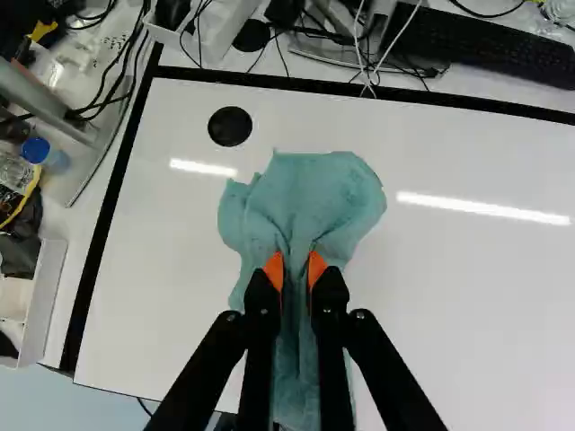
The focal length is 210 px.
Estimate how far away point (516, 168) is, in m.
0.401
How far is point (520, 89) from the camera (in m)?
0.426
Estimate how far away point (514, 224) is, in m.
0.383
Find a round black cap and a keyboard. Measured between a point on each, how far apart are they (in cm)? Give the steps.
Round black cap: at (230, 126), depth ≈ 42.4 cm
Keyboard: at (484, 44), depth ≈ 42.6 cm
Gap in the image plane ≈ 55.3 cm
Depth gap = 42.6 - 42.4 = 0.2 cm
Total distance = √(gap in the image plane² + depth gap²) = √(55.3² + 0.2²) = 55.3 cm
